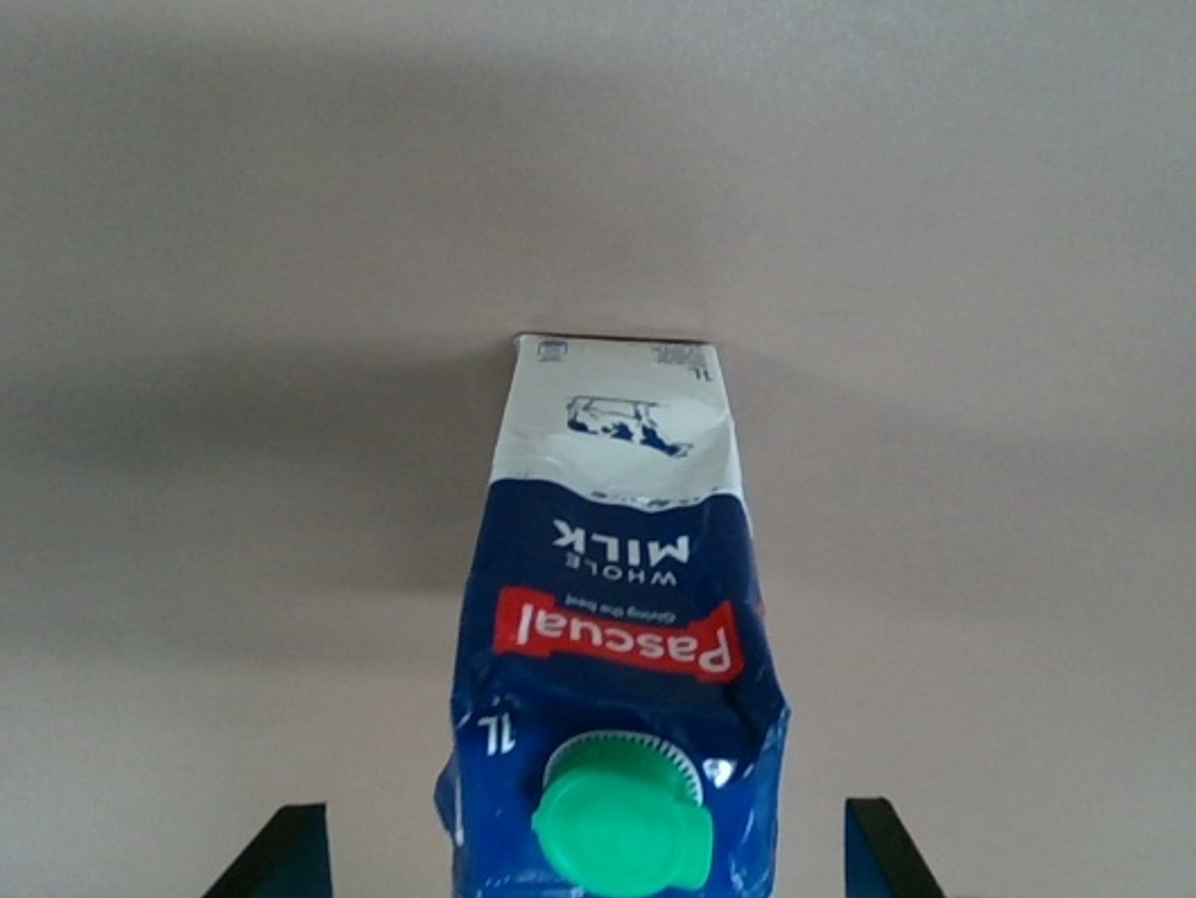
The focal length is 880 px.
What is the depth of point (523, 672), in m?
0.173
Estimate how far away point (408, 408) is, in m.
0.337
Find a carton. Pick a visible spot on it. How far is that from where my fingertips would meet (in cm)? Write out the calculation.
Where the fingertips would meet: pixel (587, 815), depth ~ 16.4 cm
Carton: pixel (611, 675), depth ~ 17.7 cm
Forward = object depth - fingertip depth = 17.7 - 16.4 = 1.3 cm
Right of the fingertips ~ 0.4 cm
Down from the fingertips ~ -2.4 cm
Distance = sqrt(forward**2 + right**2 + down**2) = sqrt(1.3**2 + 0.4**2 + (-2.4)**2) = 2.8 cm
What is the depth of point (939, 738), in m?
0.437
